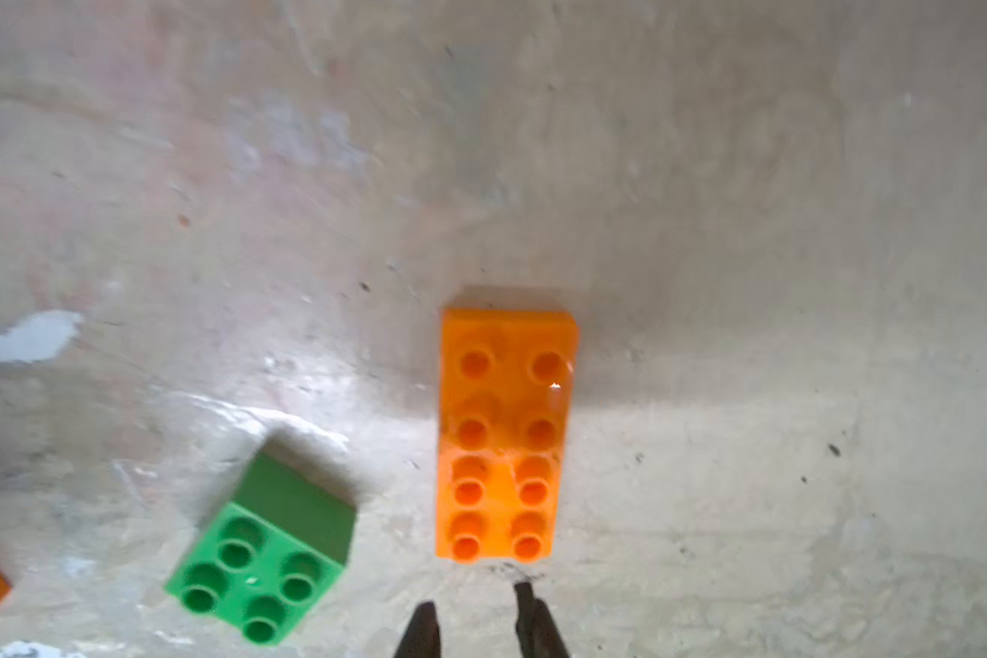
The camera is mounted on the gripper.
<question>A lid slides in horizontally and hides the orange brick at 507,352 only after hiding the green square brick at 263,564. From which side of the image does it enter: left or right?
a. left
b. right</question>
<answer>a</answer>
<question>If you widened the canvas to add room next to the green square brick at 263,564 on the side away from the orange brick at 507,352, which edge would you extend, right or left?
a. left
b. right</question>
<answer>a</answer>
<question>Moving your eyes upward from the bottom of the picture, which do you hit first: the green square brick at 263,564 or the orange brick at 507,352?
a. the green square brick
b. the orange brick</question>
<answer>a</answer>
